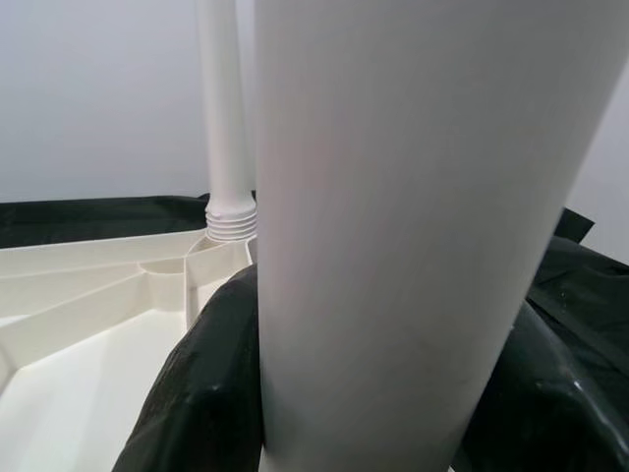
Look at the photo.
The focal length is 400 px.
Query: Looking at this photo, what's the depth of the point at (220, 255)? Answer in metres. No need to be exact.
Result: 0.45 m
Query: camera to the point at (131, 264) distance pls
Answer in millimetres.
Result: 386 mm
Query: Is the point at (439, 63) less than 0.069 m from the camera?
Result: yes
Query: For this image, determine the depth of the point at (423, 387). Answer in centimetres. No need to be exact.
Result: 5 cm
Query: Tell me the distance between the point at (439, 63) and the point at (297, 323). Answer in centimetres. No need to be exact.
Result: 4 cm
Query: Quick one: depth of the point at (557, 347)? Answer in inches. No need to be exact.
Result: 2 in
